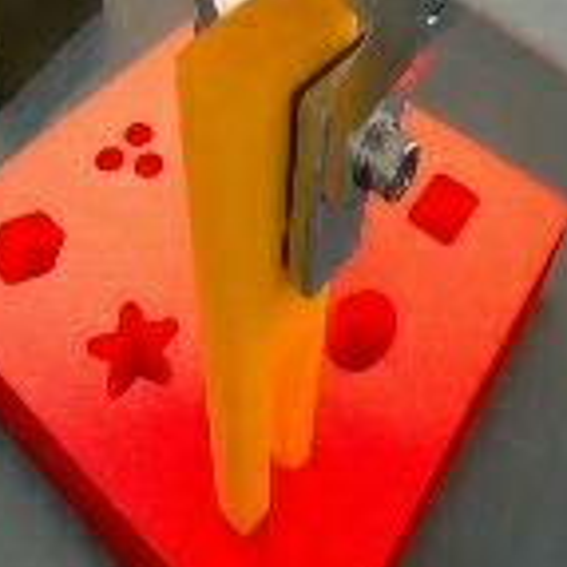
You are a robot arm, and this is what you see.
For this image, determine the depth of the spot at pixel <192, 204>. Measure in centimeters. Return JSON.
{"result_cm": 13.0}

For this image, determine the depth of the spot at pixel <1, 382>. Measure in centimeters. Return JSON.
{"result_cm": 24.3}

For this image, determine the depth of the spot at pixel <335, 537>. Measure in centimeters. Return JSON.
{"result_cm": 21.2}

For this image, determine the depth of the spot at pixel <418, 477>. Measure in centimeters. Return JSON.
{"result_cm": 22.7}

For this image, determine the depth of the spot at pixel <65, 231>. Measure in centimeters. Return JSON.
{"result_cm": 28.1}

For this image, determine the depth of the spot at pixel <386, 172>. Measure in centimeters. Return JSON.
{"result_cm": 11.2}

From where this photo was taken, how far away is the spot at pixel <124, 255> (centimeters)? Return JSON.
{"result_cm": 27.6}

